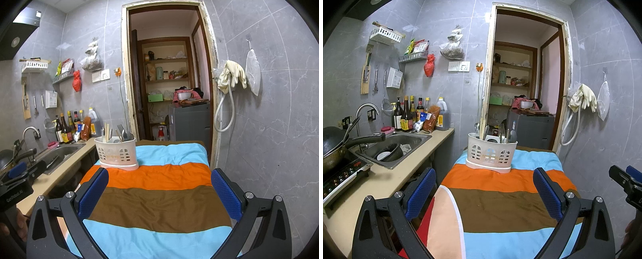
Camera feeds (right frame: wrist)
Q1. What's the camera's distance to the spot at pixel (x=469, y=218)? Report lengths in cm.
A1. 25.1 cm

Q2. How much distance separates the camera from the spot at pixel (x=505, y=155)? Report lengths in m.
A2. 0.443 m

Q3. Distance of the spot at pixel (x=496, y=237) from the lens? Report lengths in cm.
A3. 19.8 cm

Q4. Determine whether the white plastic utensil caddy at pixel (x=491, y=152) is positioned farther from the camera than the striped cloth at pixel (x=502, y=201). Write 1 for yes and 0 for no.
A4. 1

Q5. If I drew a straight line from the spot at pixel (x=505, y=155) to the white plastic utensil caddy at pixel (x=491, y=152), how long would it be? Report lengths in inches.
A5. 2.1 in

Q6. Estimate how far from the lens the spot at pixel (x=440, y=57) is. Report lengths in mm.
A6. 808 mm

